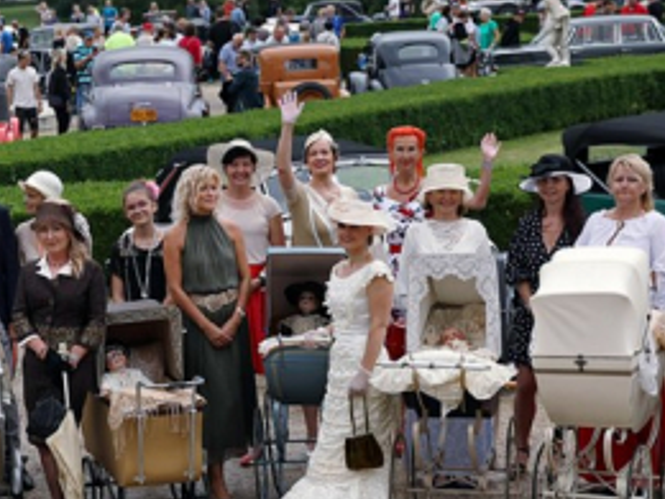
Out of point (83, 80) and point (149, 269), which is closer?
point (149, 269)

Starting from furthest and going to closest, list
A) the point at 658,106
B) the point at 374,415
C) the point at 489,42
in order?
the point at 489,42, the point at 658,106, the point at 374,415

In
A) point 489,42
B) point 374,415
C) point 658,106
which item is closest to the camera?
point 374,415

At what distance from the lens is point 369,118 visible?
86.9ft

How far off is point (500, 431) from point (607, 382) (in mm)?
3246

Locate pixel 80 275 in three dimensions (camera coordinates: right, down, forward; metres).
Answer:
(-1.28, 0.13, 10.29)

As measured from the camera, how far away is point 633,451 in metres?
10.00

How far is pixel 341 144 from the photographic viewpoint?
16.3 meters

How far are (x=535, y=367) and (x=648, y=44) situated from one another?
92.2ft

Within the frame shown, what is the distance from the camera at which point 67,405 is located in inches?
408

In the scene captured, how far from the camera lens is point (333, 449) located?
993cm

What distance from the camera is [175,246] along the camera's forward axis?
10.5m

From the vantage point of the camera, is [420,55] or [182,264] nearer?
[182,264]

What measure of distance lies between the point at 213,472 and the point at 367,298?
140 cm

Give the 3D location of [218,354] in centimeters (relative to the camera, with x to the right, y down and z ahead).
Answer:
(-59, 54, 1052)

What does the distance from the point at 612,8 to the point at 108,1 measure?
85.6 ft

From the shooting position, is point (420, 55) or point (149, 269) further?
point (420, 55)

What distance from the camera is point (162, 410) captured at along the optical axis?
33.0 feet

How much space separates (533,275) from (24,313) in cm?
263

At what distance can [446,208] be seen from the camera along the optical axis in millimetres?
10268

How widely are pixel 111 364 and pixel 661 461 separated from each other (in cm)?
278

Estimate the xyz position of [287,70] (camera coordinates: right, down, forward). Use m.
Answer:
(-0.70, -2.82, 32.06)

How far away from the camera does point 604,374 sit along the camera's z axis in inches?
362
